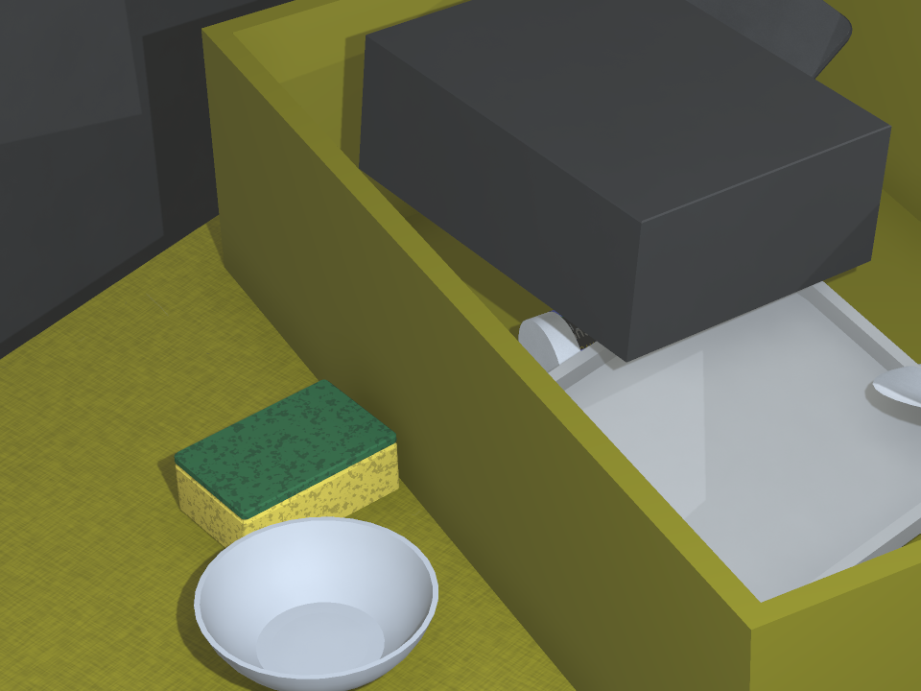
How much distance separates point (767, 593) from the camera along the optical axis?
5.750 ft

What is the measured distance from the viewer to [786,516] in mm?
1784

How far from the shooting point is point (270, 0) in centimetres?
226.7

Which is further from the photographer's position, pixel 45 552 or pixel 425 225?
pixel 425 225

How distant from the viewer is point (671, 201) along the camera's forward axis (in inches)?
68.83

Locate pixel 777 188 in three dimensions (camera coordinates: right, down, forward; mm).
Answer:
(171, -84, 1790)

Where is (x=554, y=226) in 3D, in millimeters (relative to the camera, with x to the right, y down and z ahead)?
(51, -64, 1791)

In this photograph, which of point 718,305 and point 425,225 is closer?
point 718,305

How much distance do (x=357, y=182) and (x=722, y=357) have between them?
0.229 meters

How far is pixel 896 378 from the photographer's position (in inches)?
71.11

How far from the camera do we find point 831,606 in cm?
151.5

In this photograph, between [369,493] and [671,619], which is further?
[369,493]

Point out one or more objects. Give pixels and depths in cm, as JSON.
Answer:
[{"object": "box", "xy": [623, 159], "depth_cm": 178.0}]

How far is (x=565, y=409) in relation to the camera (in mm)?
1630

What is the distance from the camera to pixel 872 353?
185.1 cm

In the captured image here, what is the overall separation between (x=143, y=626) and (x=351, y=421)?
0.549ft

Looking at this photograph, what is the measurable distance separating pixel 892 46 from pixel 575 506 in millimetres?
487

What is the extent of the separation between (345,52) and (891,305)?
14.01 inches
